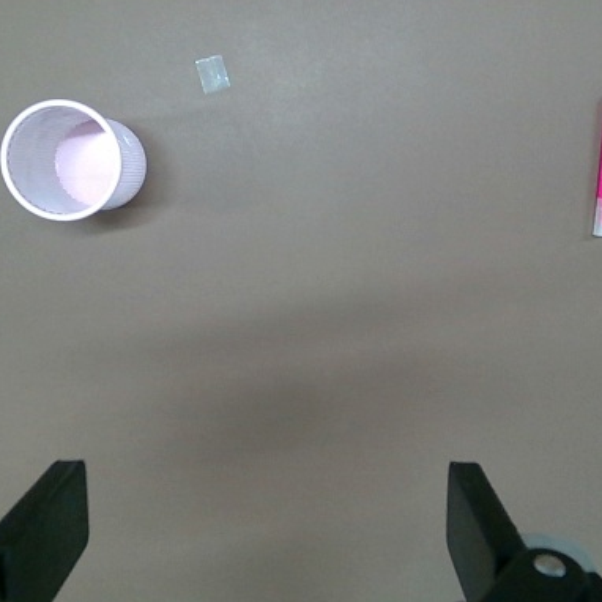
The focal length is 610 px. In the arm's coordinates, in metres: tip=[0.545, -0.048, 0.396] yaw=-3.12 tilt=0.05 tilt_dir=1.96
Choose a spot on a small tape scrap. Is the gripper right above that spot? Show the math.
Small tape scrap: at (211, 74)
Where the gripper would land: (289, 255)
Offset right in the image ~ -0.065 m
Offset up in the image ~ 0.162 m
Image right, in the arm's axes = (cos(yaw), sin(yaw)) = (cos(-3.12), sin(-3.12)) = (-1.000, -0.022)
Image up, in the arm's axes = (-sin(yaw), cos(yaw)) = (0.022, -1.000)
Move = offset right * image right + offset up * image up = -0.065 * (-1.000, -0.022) + 0.162 * (0.022, -1.000) = (0.069, -0.161) m
Target = tip + move = (0.545, -0.048) + (0.069, -0.161) = (0.614, -0.209) m
Distance to move = sqrt(0.069**2 + (-0.161)**2) = 0.175 m
Lined up (within 0.02 m)? 0.175 >= 0.02, so no
